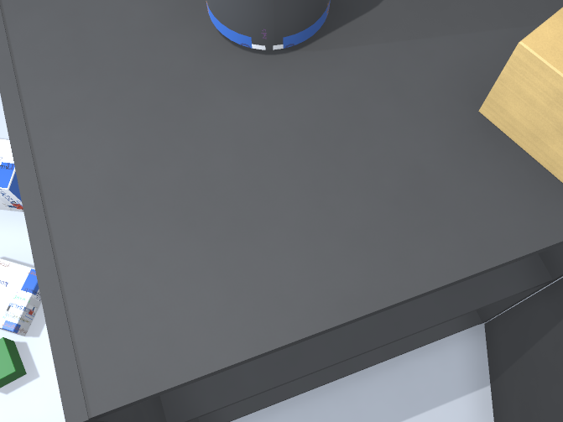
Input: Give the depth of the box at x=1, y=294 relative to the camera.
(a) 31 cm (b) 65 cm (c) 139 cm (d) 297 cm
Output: b
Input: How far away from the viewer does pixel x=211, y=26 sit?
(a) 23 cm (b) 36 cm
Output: b
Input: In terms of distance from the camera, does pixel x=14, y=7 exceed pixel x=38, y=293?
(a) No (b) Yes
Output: a
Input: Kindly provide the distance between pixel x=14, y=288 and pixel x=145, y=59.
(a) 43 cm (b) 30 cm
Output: a
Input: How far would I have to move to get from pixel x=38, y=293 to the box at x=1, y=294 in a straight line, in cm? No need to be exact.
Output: 4 cm.
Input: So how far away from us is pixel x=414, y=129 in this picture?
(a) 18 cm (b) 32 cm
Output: b
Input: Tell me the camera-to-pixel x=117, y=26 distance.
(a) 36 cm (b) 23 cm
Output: a
